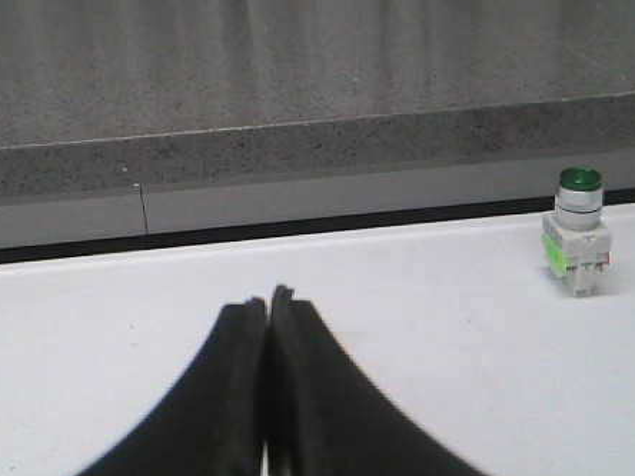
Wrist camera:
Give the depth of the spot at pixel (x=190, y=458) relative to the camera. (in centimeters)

Roughly 7.2 centimeters from the viewpoint.

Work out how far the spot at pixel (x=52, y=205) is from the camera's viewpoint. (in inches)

I'd say 20.2 inches.

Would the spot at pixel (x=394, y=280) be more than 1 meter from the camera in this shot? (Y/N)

N

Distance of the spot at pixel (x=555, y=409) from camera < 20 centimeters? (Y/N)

N

